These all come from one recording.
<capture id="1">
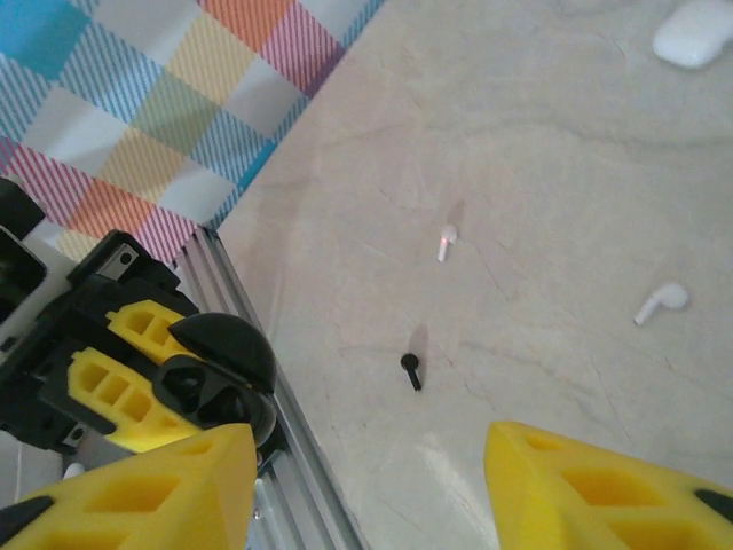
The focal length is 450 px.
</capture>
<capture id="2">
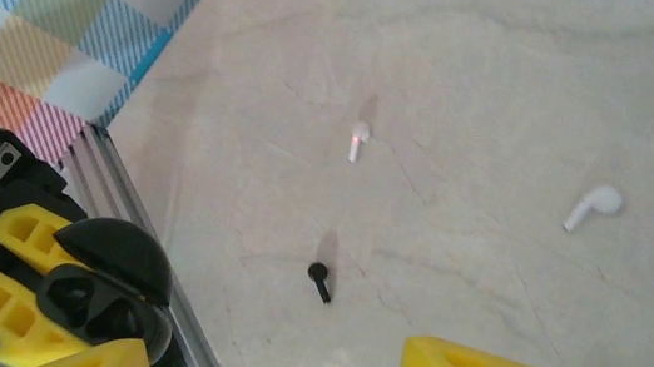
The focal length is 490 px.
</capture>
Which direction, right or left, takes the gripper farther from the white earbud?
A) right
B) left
B
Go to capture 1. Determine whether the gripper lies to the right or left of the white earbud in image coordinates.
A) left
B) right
A
